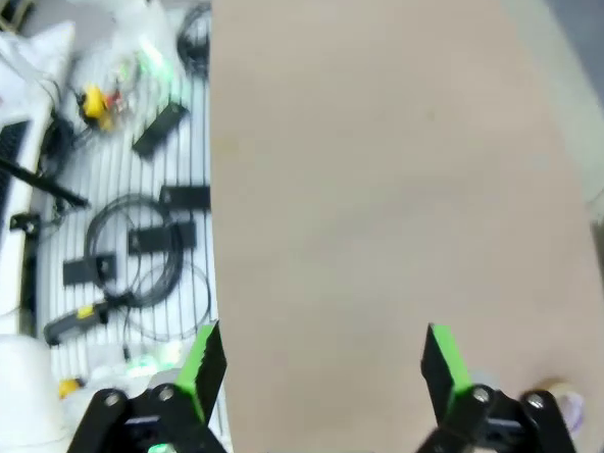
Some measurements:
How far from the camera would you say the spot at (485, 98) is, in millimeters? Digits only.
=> 543
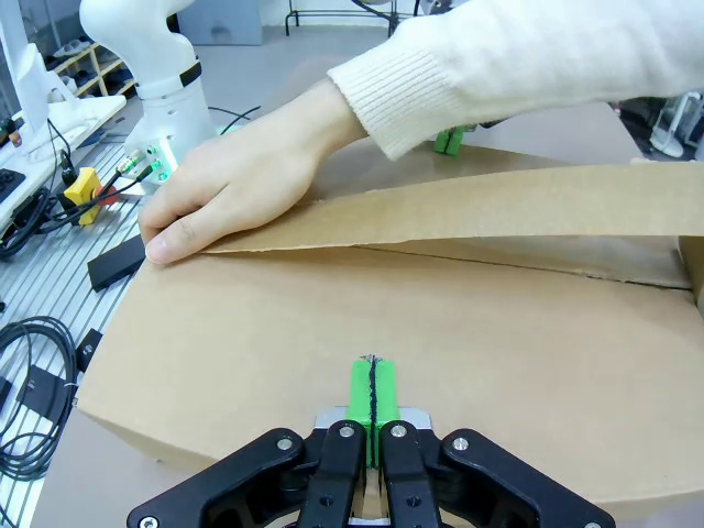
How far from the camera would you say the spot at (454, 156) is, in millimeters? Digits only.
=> 300
